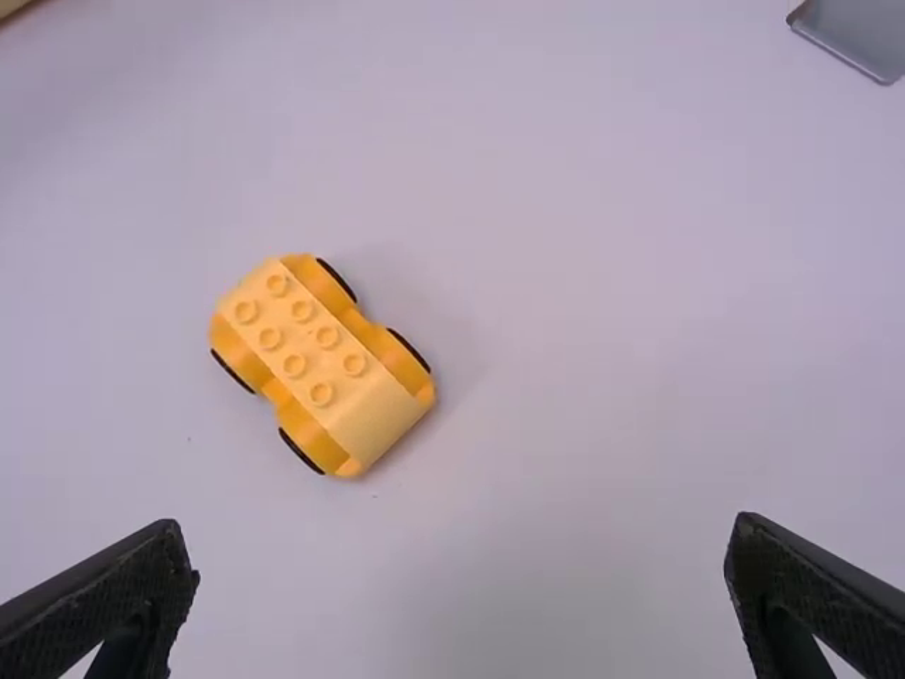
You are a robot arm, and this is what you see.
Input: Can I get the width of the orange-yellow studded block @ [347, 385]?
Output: Around 4.9 centimetres across.
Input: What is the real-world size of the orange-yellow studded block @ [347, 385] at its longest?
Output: Around 8.8 centimetres, longest side.
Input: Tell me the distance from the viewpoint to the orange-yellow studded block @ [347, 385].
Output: The orange-yellow studded block @ [347, 385] sits about 20.3 centimetres away.
